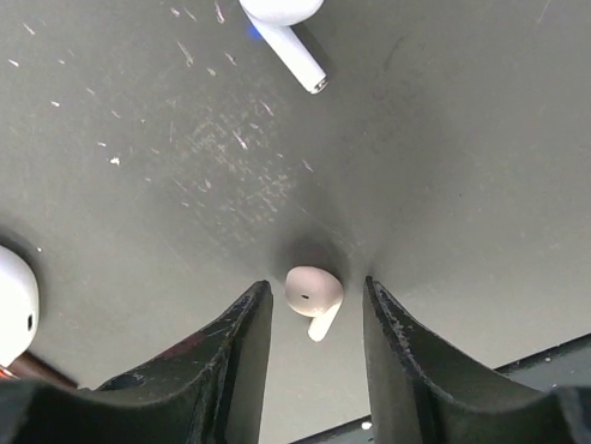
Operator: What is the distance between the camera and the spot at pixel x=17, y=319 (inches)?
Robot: 6.8 in or so.
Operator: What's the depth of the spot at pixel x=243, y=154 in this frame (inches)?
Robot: I'd say 5.3 in.
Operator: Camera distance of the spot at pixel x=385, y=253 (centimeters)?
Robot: I'd say 14.2 cm.
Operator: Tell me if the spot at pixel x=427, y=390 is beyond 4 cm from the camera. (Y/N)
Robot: Y
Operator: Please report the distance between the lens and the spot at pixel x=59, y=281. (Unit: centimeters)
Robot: Its depth is about 18.1 cm.
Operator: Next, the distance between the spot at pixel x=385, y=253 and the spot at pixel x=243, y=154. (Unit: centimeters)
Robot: Best guess: 5.1 cm.
